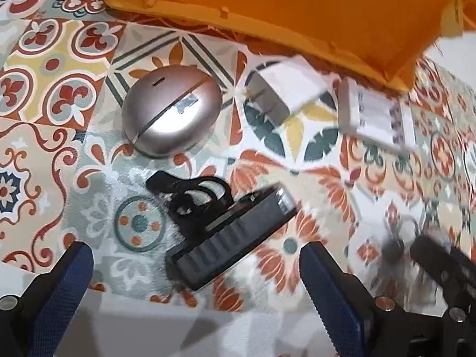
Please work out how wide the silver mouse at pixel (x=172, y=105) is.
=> Around 6 centimeters, I'd say.
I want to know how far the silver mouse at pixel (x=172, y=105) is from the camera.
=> About 15 centimeters from the camera.
